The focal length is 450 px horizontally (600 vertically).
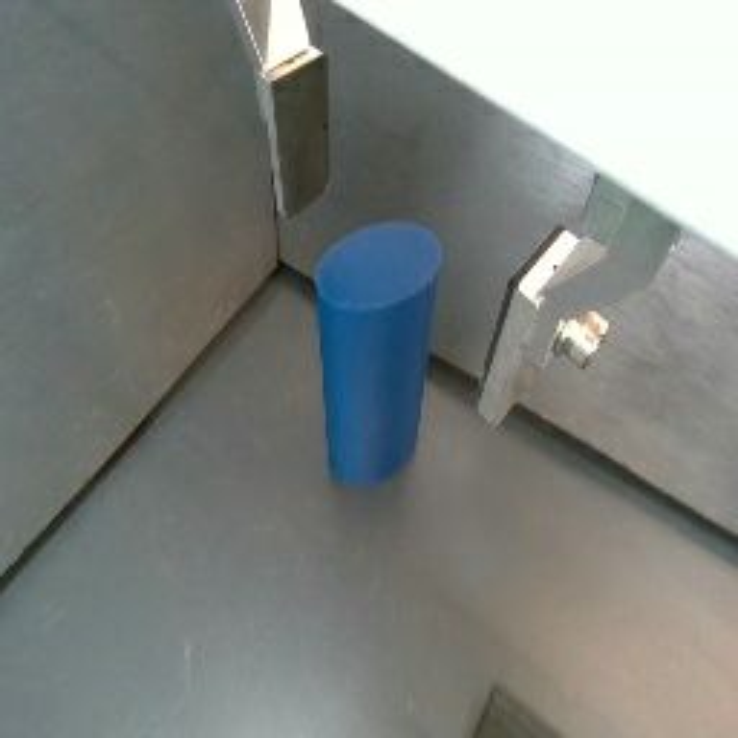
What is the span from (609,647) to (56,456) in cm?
27.7

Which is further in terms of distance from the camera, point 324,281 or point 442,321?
point 442,321

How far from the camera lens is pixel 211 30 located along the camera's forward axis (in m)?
0.294

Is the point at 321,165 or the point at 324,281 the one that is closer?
the point at 321,165

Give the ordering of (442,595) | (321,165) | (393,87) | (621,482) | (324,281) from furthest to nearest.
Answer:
1. (393,87)
2. (621,482)
3. (442,595)
4. (324,281)
5. (321,165)

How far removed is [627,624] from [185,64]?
13.37 inches

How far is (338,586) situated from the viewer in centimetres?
21.8

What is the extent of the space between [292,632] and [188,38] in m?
0.272

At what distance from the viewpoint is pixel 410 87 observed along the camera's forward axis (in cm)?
27.0

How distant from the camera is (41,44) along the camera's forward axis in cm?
23.4

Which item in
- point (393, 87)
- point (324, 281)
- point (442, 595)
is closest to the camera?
point (324, 281)

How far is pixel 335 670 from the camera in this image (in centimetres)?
20.0

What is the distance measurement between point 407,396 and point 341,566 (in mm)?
73

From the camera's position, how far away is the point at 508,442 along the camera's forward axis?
25.8cm

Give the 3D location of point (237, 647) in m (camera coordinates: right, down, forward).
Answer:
(-0.056, 0.094, 0.204)

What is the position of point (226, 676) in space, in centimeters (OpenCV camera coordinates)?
(-5.9, 10.1, 19.8)

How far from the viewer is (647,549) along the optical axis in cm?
22.7

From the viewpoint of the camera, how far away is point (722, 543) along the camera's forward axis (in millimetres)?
228

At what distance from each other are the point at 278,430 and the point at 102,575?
102 mm

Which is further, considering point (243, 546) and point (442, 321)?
point (442, 321)

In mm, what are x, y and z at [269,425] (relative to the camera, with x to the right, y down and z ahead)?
(-53, 23, 263)

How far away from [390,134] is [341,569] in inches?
7.67

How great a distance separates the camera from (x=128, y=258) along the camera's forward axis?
25.5cm
